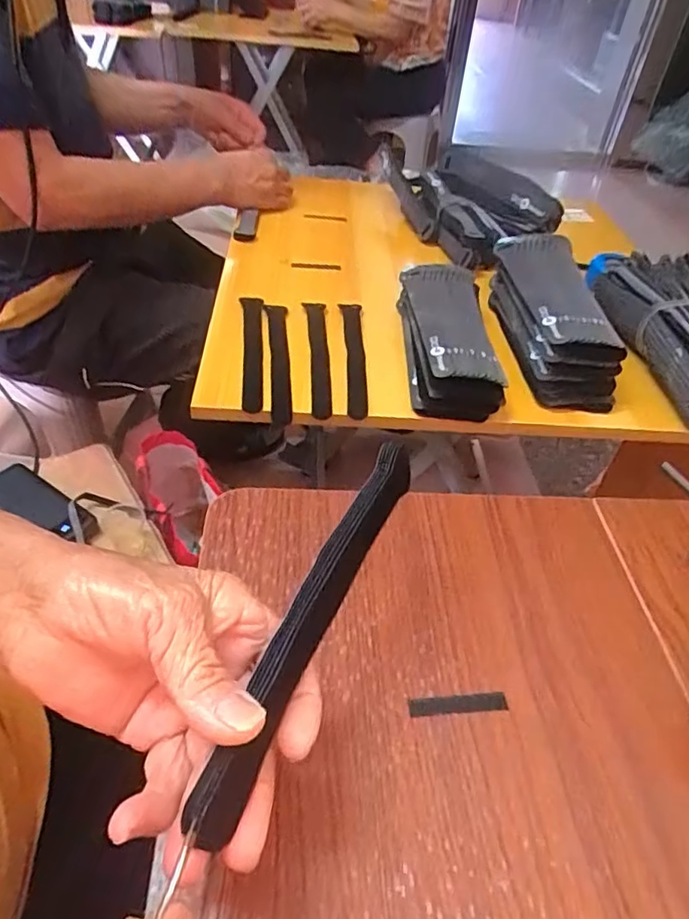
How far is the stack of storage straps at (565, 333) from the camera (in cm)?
61.9
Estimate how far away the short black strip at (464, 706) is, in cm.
32.0
